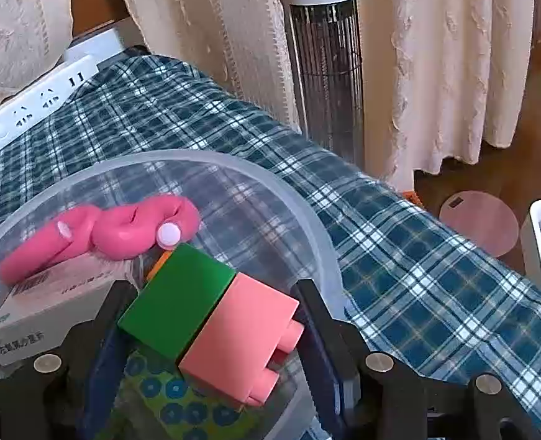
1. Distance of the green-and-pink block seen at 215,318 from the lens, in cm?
Depth: 9.6 cm.
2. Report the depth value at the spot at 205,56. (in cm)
It's 53.7 cm away.
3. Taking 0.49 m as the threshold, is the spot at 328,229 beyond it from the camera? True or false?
false
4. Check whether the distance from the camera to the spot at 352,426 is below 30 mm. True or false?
false
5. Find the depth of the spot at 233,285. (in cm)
10.2 cm or so.
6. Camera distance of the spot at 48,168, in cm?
Depth: 31.4 cm.
